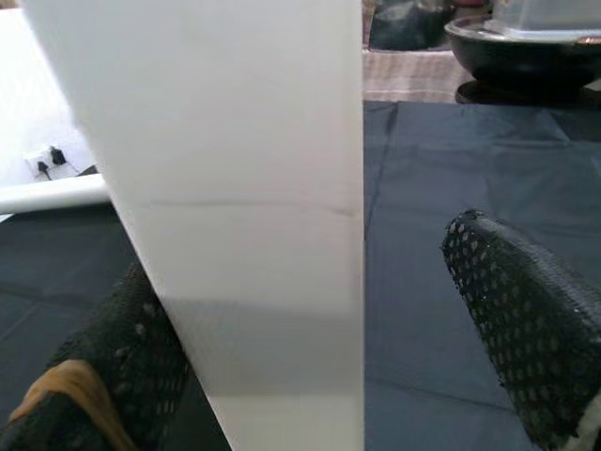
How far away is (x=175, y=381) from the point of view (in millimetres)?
67

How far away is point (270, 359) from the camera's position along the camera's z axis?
0.247ft

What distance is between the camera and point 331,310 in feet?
0.231

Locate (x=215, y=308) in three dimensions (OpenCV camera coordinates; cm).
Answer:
(-1.5, 1.5, 6.7)

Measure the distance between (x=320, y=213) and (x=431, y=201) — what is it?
0.354m

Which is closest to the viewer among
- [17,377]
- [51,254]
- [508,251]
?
[508,251]

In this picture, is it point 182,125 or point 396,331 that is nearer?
point 182,125

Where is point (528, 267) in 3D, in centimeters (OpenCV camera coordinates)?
(4.1, 0.8, 6.8)

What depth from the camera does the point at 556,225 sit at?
0.345 meters

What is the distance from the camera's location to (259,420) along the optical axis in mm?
88

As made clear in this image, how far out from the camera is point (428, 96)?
40.55 inches

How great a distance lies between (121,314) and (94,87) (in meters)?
0.035

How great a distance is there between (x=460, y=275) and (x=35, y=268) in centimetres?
37.1

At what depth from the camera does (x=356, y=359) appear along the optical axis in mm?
79

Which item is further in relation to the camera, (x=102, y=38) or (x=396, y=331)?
(x=396, y=331)

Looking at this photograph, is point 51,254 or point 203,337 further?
point 51,254

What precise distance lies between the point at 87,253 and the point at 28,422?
33.9 centimetres

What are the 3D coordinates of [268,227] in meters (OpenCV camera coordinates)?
(-0.005, 0.001, 0.061)

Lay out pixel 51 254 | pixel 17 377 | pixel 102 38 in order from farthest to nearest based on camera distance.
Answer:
pixel 51 254, pixel 17 377, pixel 102 38

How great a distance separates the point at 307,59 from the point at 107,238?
1.213 ft

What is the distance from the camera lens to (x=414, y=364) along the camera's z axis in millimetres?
236

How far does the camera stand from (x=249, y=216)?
0.198ft
